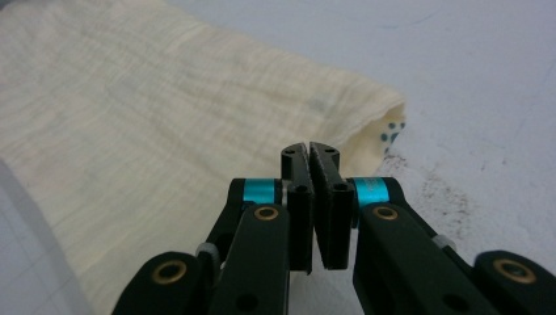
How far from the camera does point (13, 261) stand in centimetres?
12.7

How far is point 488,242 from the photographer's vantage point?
0.11m

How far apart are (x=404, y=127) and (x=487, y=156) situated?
0.04 meters

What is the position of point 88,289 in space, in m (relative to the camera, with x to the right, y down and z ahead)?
(-0.078, 0.054, 0.117)

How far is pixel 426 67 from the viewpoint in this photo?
0.16 meters

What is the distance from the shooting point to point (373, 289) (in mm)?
67

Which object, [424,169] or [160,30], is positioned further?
[160,30]

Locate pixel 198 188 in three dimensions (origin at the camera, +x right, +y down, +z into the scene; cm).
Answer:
(-3.8, 1.4, 13.7)

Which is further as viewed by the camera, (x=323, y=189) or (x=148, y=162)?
(x=148, y=162)

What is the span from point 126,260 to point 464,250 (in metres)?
0.14

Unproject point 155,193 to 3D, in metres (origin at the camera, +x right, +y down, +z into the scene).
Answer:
(-0.059, 0.017, 0.138)

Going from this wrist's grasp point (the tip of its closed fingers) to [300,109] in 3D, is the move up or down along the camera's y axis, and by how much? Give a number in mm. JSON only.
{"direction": "up", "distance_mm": 34}

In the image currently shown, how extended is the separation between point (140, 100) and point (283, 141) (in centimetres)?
9.8

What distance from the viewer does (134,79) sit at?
0.611ft

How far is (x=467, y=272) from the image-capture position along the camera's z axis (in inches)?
2.30

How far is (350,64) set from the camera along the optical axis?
0.17 metres

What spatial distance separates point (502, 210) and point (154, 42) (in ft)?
0.75

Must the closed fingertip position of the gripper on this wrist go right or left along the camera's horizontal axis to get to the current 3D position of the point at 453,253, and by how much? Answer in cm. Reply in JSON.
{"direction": "right", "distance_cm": 2.9}

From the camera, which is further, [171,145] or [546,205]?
[171,145]

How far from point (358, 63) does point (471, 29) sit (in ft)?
0.25

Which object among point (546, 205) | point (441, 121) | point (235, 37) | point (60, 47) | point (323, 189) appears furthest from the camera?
point (60, 47)

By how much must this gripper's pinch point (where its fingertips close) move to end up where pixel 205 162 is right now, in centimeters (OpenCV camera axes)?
(-4.4, -0.6, 2.7)

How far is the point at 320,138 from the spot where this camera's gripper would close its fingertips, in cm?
3.3

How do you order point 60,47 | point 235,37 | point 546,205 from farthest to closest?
1. point 60,47
2. point 235,37
3. point 546,205

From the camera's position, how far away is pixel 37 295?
11.8cm

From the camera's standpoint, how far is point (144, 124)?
16.3cm

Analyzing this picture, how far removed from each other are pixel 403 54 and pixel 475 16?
0.06 metres
